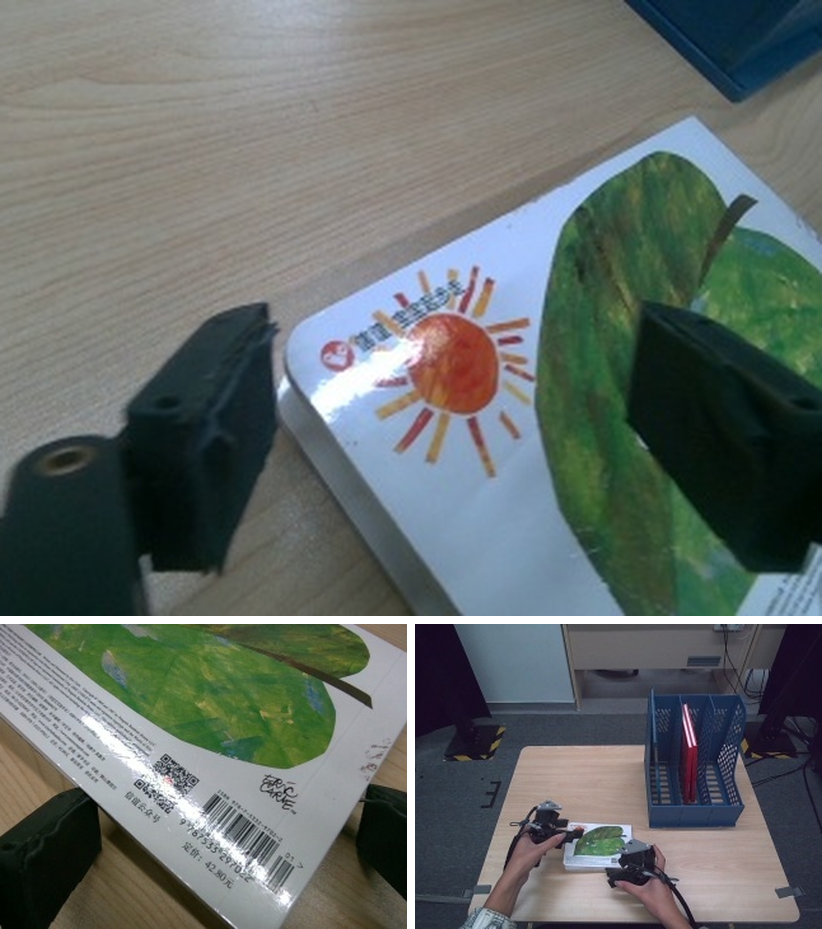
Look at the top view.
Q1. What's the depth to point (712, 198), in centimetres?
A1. 18.7 cm

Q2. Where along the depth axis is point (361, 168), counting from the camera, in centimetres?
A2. 17.5 cm

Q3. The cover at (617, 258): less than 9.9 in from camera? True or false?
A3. true

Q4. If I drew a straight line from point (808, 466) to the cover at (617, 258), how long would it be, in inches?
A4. 4.2 in

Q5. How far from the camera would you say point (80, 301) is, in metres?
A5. 0.134 m

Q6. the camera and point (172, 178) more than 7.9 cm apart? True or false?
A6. true

